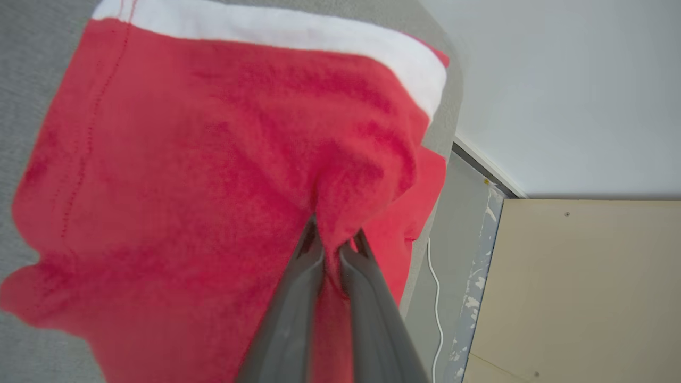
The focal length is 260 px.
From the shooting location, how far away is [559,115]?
51.2 centimetres

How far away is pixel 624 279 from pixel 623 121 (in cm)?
37.9

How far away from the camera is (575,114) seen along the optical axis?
1.627 feet

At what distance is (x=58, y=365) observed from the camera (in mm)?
144

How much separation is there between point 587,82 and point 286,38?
53.3cm

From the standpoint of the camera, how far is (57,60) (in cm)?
13.1

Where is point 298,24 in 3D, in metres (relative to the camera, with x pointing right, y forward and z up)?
(-0.031, 0.193, 0.141)

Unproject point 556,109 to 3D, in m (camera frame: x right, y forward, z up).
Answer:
(0.432, 0.502, 0.203)

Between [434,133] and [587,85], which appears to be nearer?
[434,133]

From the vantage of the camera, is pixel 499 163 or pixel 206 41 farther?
pixel 499 163

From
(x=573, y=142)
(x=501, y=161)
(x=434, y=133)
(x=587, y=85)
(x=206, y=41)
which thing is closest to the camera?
(x=206, y=41)

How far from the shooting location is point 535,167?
0.684 m

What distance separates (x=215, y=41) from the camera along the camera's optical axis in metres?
0.172

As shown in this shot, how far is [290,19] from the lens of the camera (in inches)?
7.58

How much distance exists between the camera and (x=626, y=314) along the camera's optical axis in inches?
22.14

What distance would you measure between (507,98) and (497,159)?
0.749ft

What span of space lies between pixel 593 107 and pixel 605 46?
0.143 meters

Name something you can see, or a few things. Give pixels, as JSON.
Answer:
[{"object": "red cloth", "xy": [213, 160]}, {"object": "beige board", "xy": [586, 292]}]
